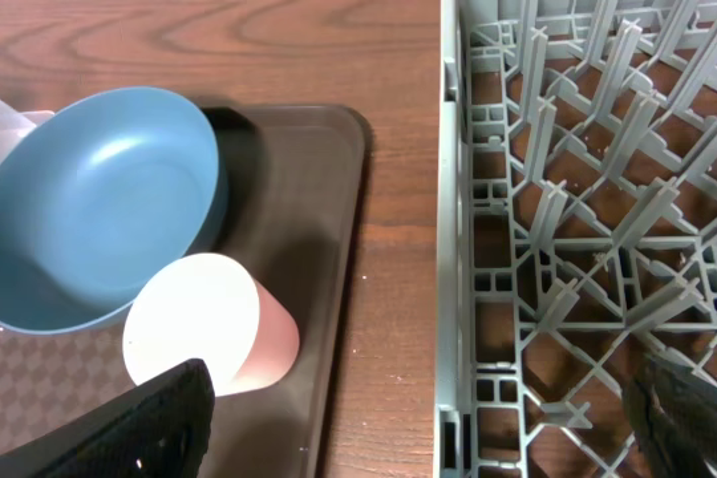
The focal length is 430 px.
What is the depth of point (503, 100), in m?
0.333
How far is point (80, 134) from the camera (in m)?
0.365
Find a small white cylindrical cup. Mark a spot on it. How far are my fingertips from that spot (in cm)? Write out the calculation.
Where the fingertips would meet: at (411, 395), depth ≈ 9.5 cm
Small white cylindrical cup: at (206, 316), depth ≈ 22.4 cm
Ahead = object depth − fingertip depth = 22.4 − 9.5 = 12.9 cm
Right of the fingertips ≈ -10.7 cm
Down from the fingertips ≈ 0.7 cm
Distance = √(ahead² + right² + down²) = √(12.9² + (-10.7)² + 0.7²) = 16.8 cm
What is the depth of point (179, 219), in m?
0.351
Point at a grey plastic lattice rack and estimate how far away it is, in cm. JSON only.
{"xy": [692, 231], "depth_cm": 27.2}
